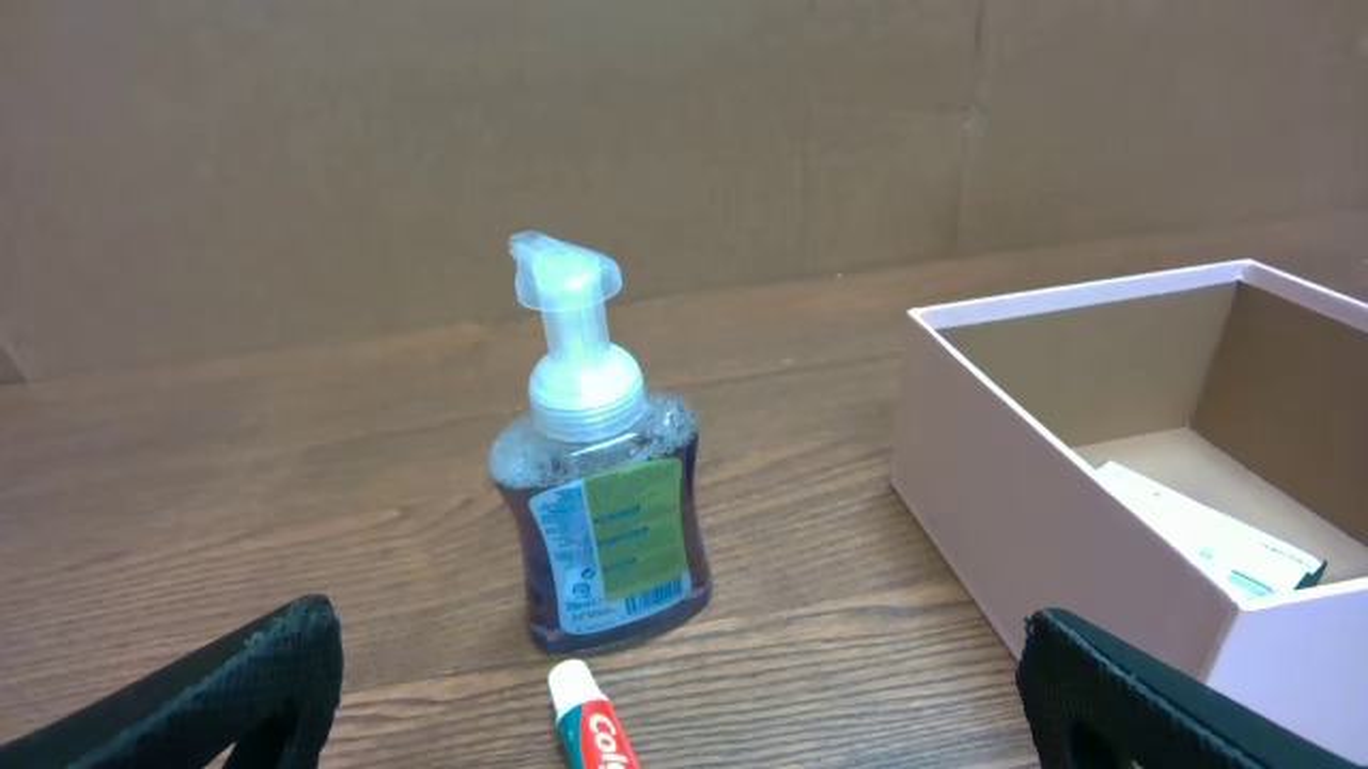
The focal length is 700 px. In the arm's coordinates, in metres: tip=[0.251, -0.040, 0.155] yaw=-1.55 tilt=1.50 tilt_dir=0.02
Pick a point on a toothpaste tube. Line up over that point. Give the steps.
Toothpaste tube: pixel (591, 729)
Where the gripper would land: below the picture
Offset right in the picture ≈ -0.042 m
Offset up in the picture ≈ 0.085 m
Picture right, in the arm's axes = (cos(yaw), sin(yaw)) = (cos(-1.55), sin(-1.55)) = (0.021, -1.000)
Picture up, in the arm's axes = (-sin(yaw), cos(yaw)) = (1.000, 0.021)
Move = offset right · picture right + offset up · picture up = -0.042 · (0.021, -1.000) + 0.085 · (1.000, 0.021) = (0.084, 0.044) m
Target = tip + move = (0.251, -0.040) + (0.084, 0.044) = (0.335, 0.004) m
Distance to move = √(0.084² + 0.044²) = 0.095 m
Lined up to begin with (within 0.02 m)? 0.095 ≥ 0.02, so no
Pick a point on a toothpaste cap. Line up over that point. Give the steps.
Toothpaste cap: pixel (571, 684)
Where the gripper would land: below the picture
Offset right in the picture ≈ -0.052 m
Offset up in the picture ≈ 0.105 m
Picture right, in the arm's axes = (cos(yaw), sin(yaw)) = (cos(-1.55), sin(-1.55)) = (0.021, -1.000)
Picture up, in the arm's axes = (-sin(yaw), cos(yaw)) = (1.000, 0.021)
Move = offset right · picture right + offset up · picture up = -0.052 · (0.021, -1.000) + 0.105 · (1.000, 0.021) = (0.104, 0.054) m
Target = tip + move = (0.251, -0.040) + (0.104, 0.054) = (0.355, 0.014) m
Distance to move = √(0.104² + 0.054²) = 0.117 m
Lined up to begin with (within 0.02 m)? 0.117 ≥ 0.02, so no
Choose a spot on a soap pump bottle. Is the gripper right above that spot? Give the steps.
Soap pump bottle: pixel (591, 458)
Where the gripper would land: below the picture
Offset right in the picture ≈ -0.038 m
Offset up in the picture ≈ 0.139 m
Picture right, in the arm's axes = (cos(yaw), sin(yaw)) = (cos(-1.55), sin(-1.55)) = (0.021, -1.000)
Picture up, in the arm's axes = (-sin(yaw), cos(yaw)) = (1.000, 0.021)
Move = offset right · picture right + offset up · picture up = -0.038 · (0.021, -1.000) + 0.139 · (1.000, 0.021) = (0.138, 0.041) m
Target = tip + move = (0.251, -0.040) + (0.138, 0.041) = (0.389, 0.001) m
Distance to move = √(0.138² + 0.041²) = 0.144 m
Lined up (within 0.02 m)? 0.144 ≥ 0.02, so no
